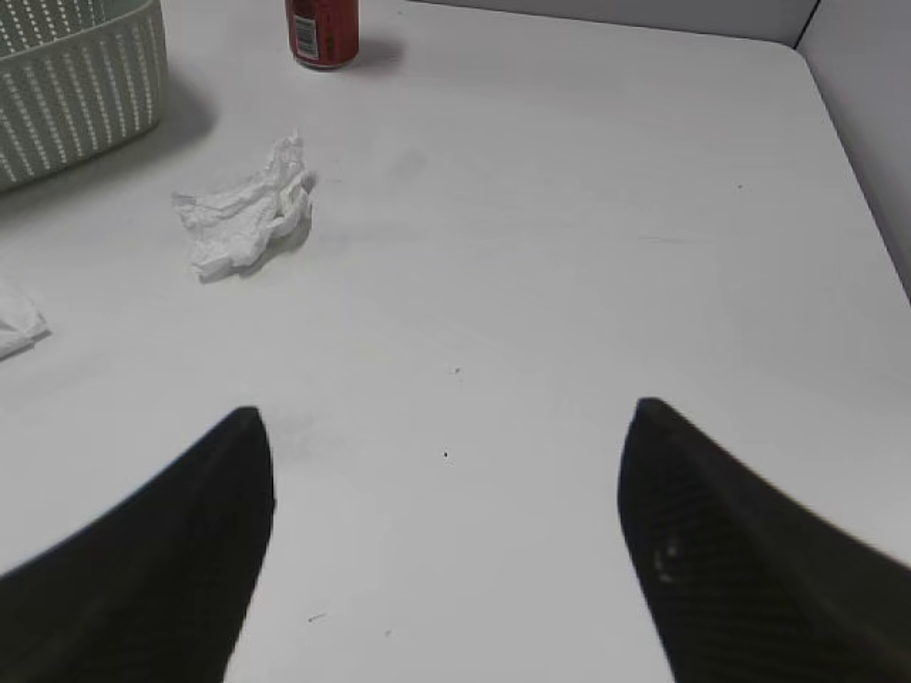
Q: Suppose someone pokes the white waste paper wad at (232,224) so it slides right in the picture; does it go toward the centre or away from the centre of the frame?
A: toward the centre
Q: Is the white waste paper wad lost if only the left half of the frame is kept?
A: no
